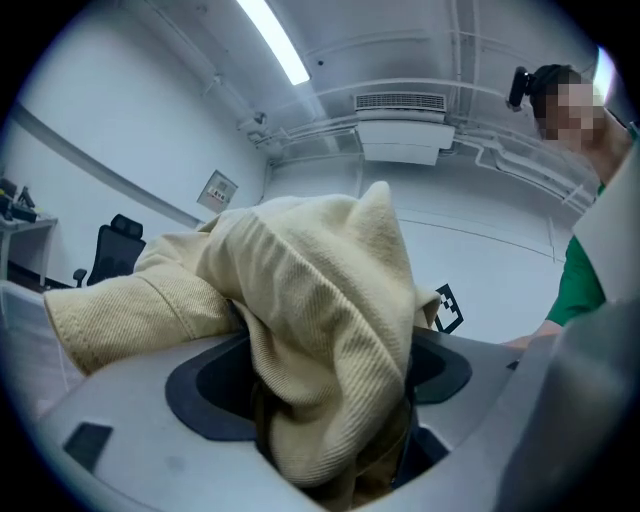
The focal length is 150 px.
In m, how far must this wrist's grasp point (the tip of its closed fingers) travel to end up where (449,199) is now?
2.040

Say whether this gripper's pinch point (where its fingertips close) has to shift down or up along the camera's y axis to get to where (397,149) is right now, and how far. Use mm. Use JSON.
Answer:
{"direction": "up", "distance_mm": 1242}

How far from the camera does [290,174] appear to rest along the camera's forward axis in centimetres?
247.1

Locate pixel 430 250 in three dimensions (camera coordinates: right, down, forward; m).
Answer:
(1.071, -0.046, 1.329)

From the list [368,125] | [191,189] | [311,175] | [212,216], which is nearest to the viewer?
[368,125]

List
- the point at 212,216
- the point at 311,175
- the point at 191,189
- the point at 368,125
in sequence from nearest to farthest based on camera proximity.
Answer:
1. the point at 368,125
2. the point at 191,189
3. the point at 212,216
4. the point at 311,175

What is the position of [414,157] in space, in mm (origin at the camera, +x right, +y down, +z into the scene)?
(1041, -1117, 1396)

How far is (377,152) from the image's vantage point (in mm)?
1541

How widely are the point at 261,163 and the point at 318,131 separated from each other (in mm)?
1230

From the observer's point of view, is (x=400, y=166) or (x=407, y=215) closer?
(x=407, y=215)

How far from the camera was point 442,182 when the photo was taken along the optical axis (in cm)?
146.3

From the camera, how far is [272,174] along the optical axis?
2.659 metres

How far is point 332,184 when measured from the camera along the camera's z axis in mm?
2037

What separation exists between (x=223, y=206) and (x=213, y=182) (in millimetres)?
392

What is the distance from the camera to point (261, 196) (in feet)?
8.511

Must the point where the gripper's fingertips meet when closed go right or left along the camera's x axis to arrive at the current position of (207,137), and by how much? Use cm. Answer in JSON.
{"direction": "left", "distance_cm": 159.7}

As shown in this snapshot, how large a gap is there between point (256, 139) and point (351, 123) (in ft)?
5.134

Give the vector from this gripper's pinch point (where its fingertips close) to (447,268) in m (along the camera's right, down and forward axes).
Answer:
(1.187, 0.076, 1.104)

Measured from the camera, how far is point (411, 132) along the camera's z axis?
3.744 feet

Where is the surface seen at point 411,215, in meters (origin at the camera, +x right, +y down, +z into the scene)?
(0.975, -0.439, 1.508)

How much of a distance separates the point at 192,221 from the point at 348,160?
2.458 m

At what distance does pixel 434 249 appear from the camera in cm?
131.6

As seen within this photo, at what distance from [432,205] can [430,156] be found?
0.556 metres

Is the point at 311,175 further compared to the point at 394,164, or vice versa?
the point at 311,175

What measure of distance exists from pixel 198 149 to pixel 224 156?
41.1 centimetres

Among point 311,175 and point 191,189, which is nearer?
point 191,189

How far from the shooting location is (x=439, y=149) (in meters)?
1.199
